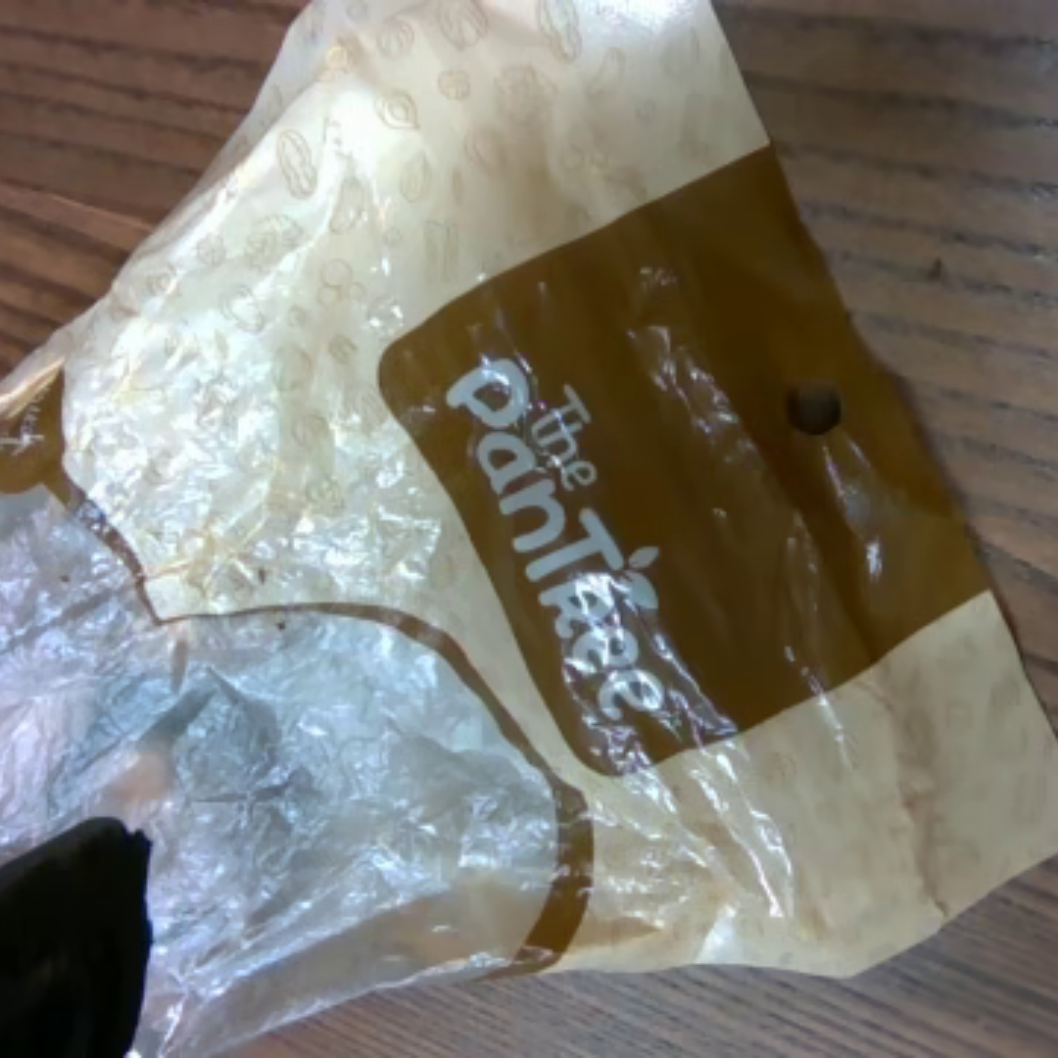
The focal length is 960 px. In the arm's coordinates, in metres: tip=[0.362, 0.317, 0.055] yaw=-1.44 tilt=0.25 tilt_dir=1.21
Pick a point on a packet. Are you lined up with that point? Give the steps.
Packet: at (427, 574)
Where the gripper would land: (715, 692)
Gap right in the image ~ -0.043 m
Gap up in the image ~ 0.013 m
Image right, in the arm's axes = (cos(yaw), sin(yaw)) = (cos(-1.44), sin(-1.44)) = (0.130, -0.991)
Image up, in the arm's axes = (-sin(yaw), cos(yaw)) = (0.991, 0.130)
Move = gap right * image right + gap up * image up = -0.043 * (0.130, -0.991) + 0.013 * (0.991, 0.130) = (0.007, 0.044) m
Goal = tip + move = (0.362, 0.317) + (0.007, 0.044) = (0.369, 0.361) m
Length of the move = sqrt(0.007**2 + 0.044**2) = 0.045 m
Lined up (within 0.02 m)? 0.045 >= 0.02, so no
